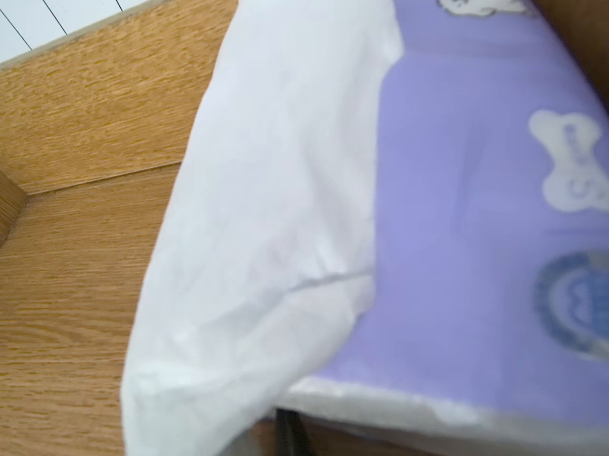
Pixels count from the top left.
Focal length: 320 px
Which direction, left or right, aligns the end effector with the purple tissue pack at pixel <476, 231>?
right

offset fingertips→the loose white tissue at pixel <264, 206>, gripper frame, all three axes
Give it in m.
right by 0.001; up by 0.060; forward by 0.013

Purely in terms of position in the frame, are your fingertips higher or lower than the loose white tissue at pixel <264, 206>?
lower

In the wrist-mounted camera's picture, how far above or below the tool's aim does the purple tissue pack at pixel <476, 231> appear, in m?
up by 0.062

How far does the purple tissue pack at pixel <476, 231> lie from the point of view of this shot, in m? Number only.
0.064

